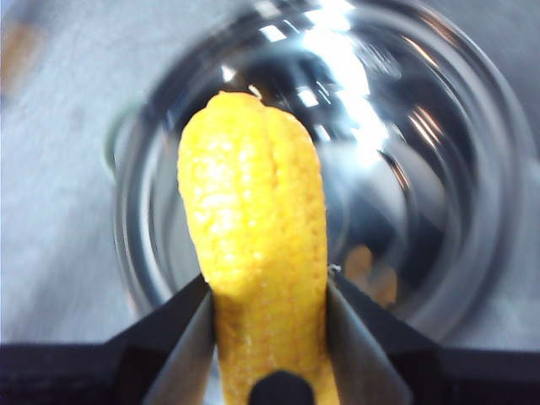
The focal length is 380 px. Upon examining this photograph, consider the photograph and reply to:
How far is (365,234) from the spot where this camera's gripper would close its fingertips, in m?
0.19

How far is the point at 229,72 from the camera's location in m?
0.29

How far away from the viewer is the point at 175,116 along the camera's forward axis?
0.28 m

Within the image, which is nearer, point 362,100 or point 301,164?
point 301,164

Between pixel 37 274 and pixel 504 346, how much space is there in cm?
46.6

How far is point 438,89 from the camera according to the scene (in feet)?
0.80

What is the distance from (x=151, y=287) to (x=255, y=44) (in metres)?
0.18

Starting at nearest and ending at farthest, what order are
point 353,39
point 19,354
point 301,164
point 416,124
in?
point 19,354 < point 301,164 < point 353,39 < point 416,124

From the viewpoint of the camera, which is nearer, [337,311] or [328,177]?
[337,311]

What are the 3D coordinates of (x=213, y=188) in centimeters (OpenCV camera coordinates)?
(-1.7, -0.3, 10.0)

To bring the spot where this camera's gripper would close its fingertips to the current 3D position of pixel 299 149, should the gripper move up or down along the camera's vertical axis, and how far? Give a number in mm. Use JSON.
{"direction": "up", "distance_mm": 40}

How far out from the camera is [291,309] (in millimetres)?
104

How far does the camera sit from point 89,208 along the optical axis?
0.44 meters

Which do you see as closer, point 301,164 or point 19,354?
point 19,354

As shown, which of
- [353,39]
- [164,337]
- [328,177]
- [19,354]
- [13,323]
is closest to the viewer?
[19,354]

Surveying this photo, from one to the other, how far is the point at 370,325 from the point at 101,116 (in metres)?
0.47

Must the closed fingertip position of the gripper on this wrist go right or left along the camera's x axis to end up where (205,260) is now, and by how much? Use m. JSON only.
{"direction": "left", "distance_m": 0.020}

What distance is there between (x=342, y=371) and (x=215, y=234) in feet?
0.17

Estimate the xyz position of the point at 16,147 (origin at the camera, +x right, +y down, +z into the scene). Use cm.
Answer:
(-34.5, -7.2, 50.7)

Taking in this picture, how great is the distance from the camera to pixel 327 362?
4.50 inches

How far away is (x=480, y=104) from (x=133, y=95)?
0.38 m

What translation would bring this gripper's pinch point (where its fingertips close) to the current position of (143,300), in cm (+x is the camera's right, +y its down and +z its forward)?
(-8.0, 3.5, 9.8)

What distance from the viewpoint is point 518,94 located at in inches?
12.43

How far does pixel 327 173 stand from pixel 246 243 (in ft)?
0.80

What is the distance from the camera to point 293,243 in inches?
4.01

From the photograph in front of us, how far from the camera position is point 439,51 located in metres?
0.23

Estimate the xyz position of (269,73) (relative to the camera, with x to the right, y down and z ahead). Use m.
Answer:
(-0.006, -0.098, 0.294)
